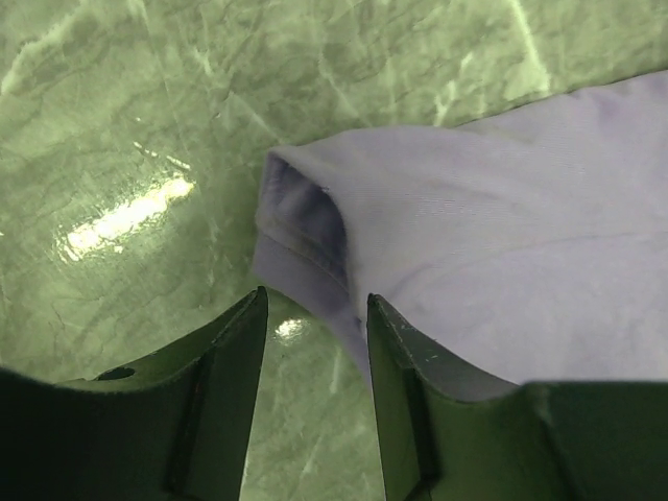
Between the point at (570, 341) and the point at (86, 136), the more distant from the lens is the point at (570, 341).
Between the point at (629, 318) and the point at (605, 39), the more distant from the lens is the point at (629, 318).
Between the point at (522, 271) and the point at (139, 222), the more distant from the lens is the point at (522, 271).
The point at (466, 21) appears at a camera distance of 17.8 cm.
